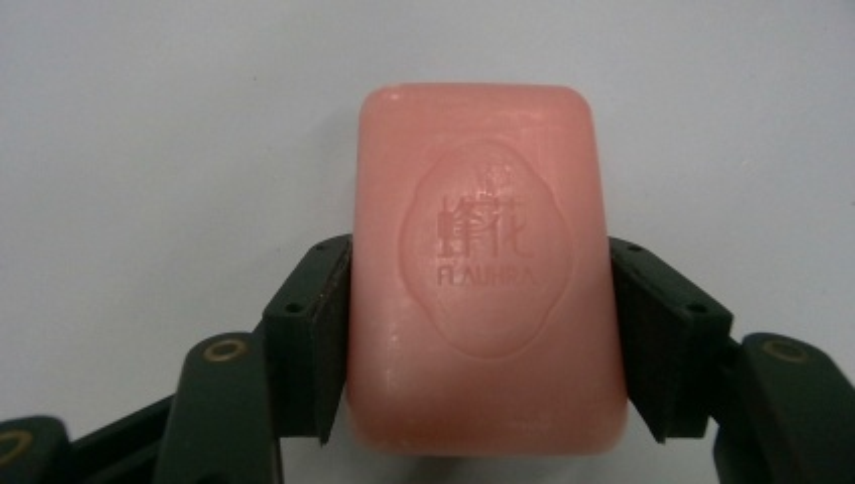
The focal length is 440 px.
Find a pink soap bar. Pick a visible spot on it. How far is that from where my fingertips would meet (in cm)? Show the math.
Where the fingertips would meet: pixel (467, 267), depth ~ 11.2 cm
Pink soap bar: pixel (484, 372), depth ~ 7.0 cm
Ahead = object depth - fingertip depth = 7.0 - 11.2 = -4.2 cm
Right of the fingertips ~ -0.1 cm
Down from the fingertips ~ 1.4 cm
Distance = sqrt(ahead**2 + right**2 + down**2) = sqrt((-4.2)**2 + (-0.1)**2 + 1.4**2) = 4.4 cm
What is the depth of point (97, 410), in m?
0.099
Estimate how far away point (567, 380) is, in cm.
7.0
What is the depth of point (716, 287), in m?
0.110
